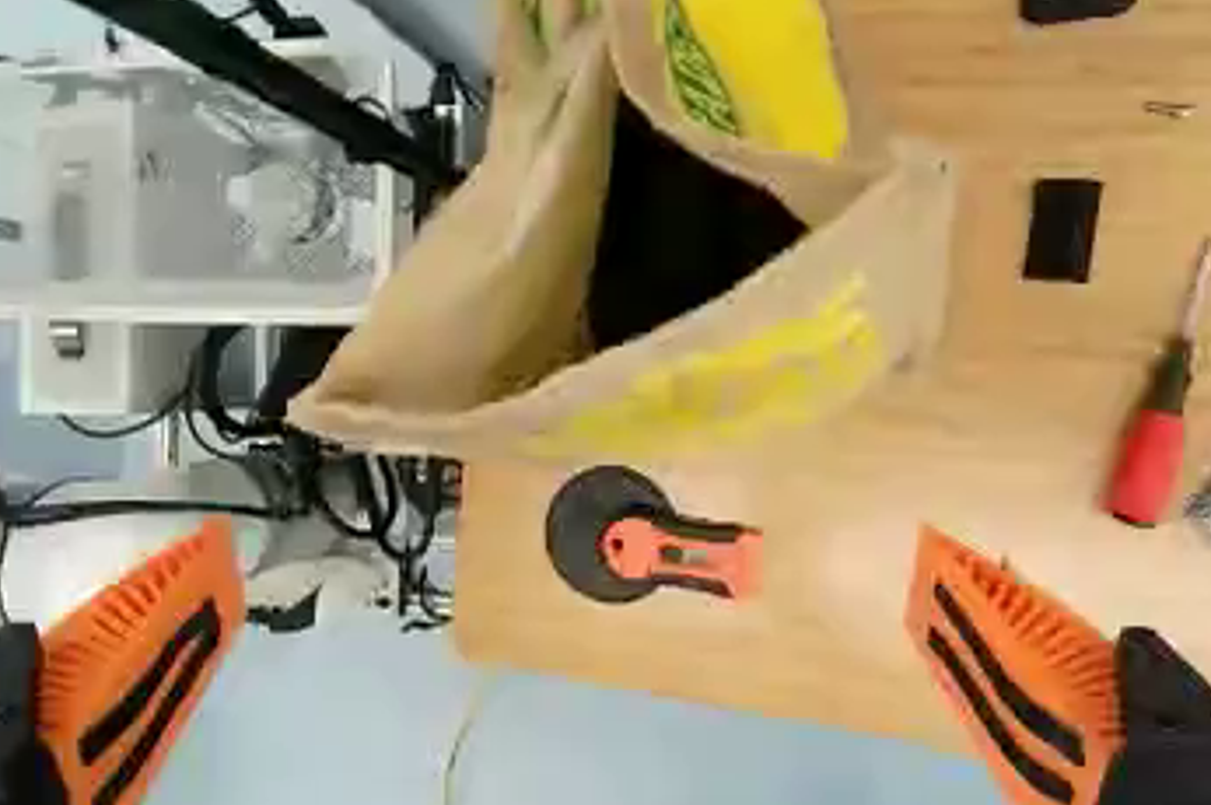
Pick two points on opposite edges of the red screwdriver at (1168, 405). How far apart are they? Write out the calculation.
True span ≈ 15.3 cm
Edge pixels: (1129, 523), (1210, 281)
Span in the image = √((1210 - 1129)² + (523 - 281)²) = 255 px
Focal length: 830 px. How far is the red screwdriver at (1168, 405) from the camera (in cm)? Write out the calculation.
Depth = focal length · true span / span in the image = 830 · 15.3 / 255 = 49.8 cm
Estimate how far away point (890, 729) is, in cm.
53.6
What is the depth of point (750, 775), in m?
1.216
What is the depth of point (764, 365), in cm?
31.0
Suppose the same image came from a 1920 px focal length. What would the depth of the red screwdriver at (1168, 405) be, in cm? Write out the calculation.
Depth = focal length · true span / span in the image = 1920 · 15.3 / 255 = 115.2 cm
